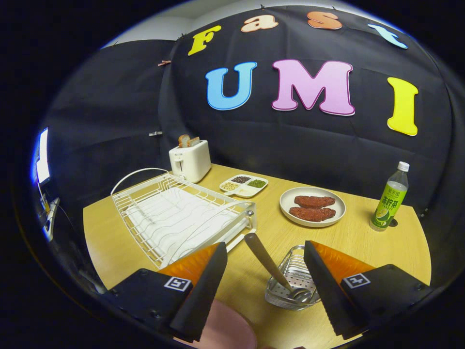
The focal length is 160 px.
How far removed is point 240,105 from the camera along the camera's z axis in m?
0.687

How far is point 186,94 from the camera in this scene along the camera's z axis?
86.6 centimetres

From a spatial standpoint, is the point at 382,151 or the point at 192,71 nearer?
the point at 382,151

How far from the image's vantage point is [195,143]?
0.683 metres

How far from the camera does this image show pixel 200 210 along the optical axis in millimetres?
448

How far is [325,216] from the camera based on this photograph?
338mm

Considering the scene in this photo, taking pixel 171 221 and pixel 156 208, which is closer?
pixel 171 221

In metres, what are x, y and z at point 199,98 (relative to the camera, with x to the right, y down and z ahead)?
(-0.214, -0.503, 0.815)

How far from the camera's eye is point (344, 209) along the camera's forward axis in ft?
1.119

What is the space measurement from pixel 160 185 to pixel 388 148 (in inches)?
38.08

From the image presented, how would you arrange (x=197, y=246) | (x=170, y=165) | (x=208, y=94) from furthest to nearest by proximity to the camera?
(x=170, y=165) > (x=208, y=94) > (x=197, y=246)

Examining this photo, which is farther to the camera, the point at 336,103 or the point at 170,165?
the point at 170,165

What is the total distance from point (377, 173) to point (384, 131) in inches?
8.12

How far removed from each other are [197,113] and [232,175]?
1.646 ft

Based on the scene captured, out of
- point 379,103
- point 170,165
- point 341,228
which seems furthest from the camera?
point 170,165

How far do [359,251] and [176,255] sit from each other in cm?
40.2

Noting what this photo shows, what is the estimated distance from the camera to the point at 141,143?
39.27 inches

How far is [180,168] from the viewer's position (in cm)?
60.1

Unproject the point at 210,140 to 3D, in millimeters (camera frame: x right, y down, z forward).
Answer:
(-129, -215, 873)

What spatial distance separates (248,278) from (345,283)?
0.230m

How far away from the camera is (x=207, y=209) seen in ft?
1.468

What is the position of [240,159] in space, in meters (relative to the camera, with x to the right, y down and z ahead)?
(0.039, -0.085, 0.799)

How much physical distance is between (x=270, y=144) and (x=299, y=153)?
13.5cm
